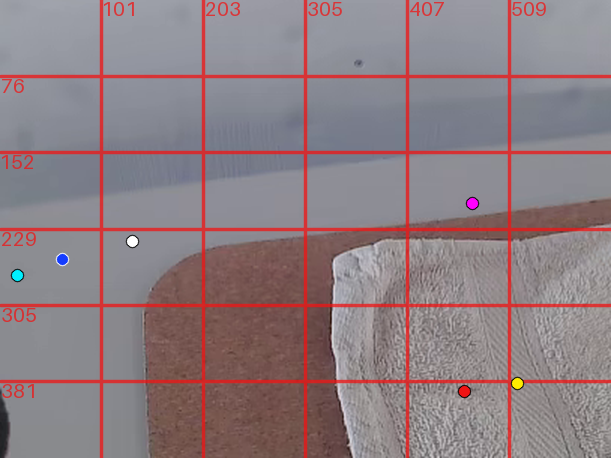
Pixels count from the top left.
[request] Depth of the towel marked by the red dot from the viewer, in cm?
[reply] 32.4
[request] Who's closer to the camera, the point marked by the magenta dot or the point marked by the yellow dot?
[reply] point marked by the yellow dot
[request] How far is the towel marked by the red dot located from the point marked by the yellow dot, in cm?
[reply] 2.3
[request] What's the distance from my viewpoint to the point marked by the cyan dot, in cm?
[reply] 37.7
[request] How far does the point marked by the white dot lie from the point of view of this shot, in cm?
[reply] 38.9
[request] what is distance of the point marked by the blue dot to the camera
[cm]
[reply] 38.3
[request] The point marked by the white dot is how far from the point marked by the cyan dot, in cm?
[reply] 6.0
